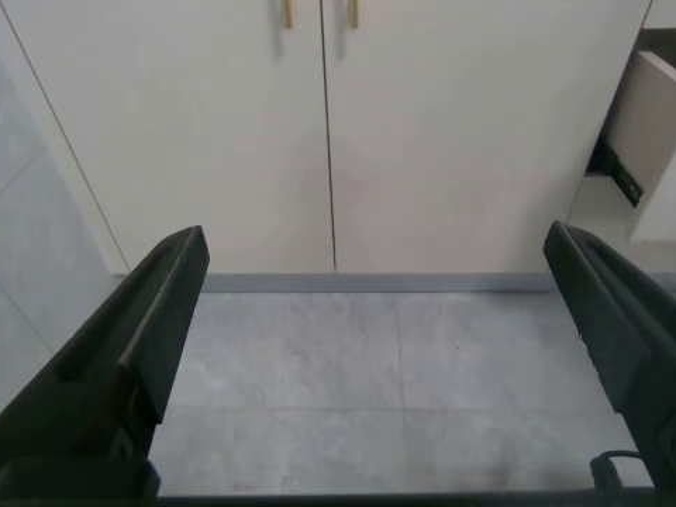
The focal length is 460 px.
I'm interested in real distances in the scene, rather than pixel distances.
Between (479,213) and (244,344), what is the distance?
19.94 inches

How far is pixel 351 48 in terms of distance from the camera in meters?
0.606

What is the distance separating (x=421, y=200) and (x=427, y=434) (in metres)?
0.389

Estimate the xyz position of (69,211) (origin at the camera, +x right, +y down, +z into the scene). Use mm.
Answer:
(-446, -69, 764)

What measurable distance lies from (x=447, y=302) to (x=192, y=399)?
54.4 centimetres

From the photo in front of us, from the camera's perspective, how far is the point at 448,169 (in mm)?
732

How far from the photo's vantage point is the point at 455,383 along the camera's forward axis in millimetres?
822

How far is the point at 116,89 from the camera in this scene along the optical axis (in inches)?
25.64

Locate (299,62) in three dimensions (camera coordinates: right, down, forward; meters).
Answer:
(-0.052, -0.258, 0.621)

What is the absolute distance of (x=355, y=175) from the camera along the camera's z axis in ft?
2.442

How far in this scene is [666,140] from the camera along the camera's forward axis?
22.21 inches

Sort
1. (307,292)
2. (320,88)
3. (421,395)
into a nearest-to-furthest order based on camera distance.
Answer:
(320,88) < (421,395) < (307,292)

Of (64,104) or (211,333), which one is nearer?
(64,104)

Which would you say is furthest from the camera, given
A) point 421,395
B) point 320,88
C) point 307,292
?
point 307,292

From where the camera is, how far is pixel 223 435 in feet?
2.449

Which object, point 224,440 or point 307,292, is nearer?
point 224,440

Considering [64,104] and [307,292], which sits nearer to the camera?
[64,104]

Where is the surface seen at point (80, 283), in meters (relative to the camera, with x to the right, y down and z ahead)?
(-0.442, 0.052, 0.789)

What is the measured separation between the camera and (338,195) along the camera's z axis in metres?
0.772

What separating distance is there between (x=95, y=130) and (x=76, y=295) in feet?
0.920

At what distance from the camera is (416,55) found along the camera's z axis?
61.0cm

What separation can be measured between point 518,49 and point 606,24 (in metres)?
0.109

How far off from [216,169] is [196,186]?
0.051 metres
